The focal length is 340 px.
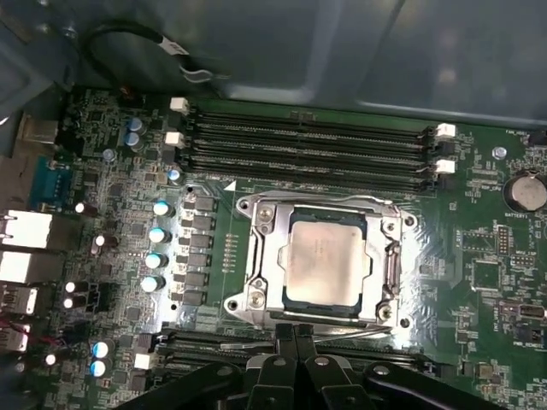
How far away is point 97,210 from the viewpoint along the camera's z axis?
0.626 feet

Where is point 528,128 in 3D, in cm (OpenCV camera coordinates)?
(15.4, -4.8, 20.0)

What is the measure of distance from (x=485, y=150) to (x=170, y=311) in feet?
0.67

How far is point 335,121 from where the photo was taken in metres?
0.20

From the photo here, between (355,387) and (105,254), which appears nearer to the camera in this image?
(355,387)

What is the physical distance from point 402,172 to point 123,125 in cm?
16.6

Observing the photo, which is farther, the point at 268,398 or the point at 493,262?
the point at 493,262

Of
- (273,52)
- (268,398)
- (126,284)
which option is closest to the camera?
(268,398)

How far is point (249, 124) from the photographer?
7.75 inches

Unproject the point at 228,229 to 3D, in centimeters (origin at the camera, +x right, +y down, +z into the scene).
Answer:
(-2.4, 1.1, 19.1)

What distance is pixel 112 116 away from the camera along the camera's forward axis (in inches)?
7.92

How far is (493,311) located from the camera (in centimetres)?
18.5

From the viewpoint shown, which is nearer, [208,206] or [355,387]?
[355,387]

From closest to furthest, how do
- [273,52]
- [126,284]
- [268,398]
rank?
[268,398], [273,52], [126,284]

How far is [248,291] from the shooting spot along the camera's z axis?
18.3 cm

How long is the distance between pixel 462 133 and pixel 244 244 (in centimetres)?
14.5

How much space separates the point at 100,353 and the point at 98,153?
0.362 feet

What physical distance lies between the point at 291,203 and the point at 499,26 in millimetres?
118

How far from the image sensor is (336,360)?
0.383 ft

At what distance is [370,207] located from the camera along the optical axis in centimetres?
19.2

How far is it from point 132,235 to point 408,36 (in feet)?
0.55

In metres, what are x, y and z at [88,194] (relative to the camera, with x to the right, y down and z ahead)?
(-0.105, -0.008, 0.194)

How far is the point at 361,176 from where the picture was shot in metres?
0.20
